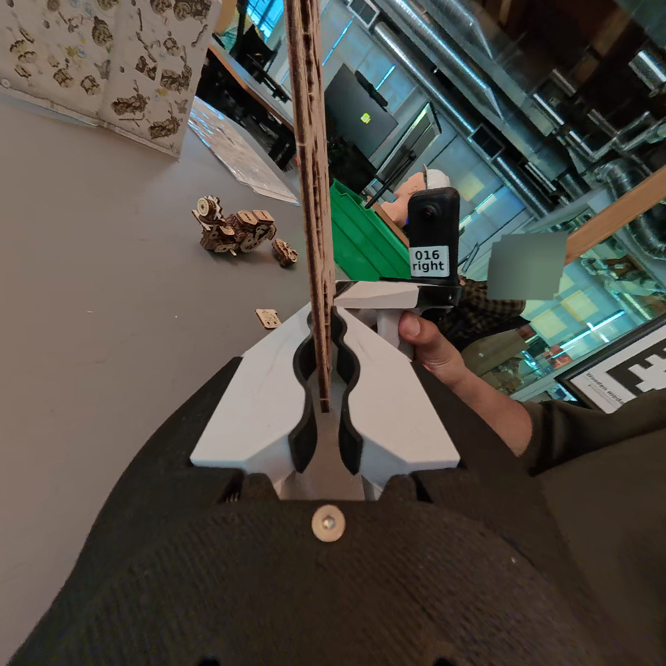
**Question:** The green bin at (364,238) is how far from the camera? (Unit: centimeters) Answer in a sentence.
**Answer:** The green bin at (364,238) is at a depth of 51.7 centimeters.

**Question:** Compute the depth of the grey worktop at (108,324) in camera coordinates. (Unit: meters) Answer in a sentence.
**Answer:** The distance between the lens and the grey worktop at (108,324) is 0.156 meters.

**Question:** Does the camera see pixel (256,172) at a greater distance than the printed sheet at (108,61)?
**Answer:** yes

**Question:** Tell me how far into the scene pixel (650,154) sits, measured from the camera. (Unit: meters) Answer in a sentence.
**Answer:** The camera sees pixel (650,154) at a depth of 2.743 meters.

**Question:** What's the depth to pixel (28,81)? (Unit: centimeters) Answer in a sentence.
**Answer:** In camera coordinates, pixel (28,81) has a depth of 20.7 centimeters.

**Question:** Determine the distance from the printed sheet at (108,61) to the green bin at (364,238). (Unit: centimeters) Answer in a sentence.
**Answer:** The real-world distance between the printed sheet at (108,61) and the green bin at (364,238) is approximately 37.8 centimeters.

